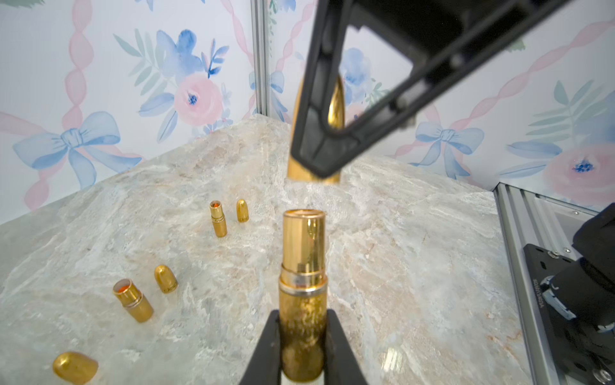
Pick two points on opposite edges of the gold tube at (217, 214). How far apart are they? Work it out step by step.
Real size ≈ 5.9 cm
Opposite edges: (214, 200), (222, 237)
Size in pixels = sqrt((222 - 214)^2 + (237 - 200)^2) = 38 px
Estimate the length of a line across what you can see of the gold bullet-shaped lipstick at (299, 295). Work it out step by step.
Real size ≈ 1.7 cm
Opposite edges: (279, 295), (326, 295)
Size in pixels = 326 - 279 = 47 px
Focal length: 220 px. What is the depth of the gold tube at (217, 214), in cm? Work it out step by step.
Depth = focal length * real size / size in pixels = 220 * 5.9 / 38 = 34.2 cm
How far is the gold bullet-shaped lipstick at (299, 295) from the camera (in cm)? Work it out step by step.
Depth = focal length * real size / size in pixels = 220 * 1.7 / 47 = 8.0 cm
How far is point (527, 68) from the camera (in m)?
0.41
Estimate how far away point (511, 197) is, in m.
0.49
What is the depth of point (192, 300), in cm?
27.3
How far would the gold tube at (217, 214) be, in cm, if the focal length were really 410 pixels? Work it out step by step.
Depth = focal length * real size / size in pixels = 410 * 5.9 / 38 = 63.7 cm
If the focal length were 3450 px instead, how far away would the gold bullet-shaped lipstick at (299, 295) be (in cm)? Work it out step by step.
Depth = focal length * real size / size in pixels = 3450 * 1.7 / 47 = 124.8 cm
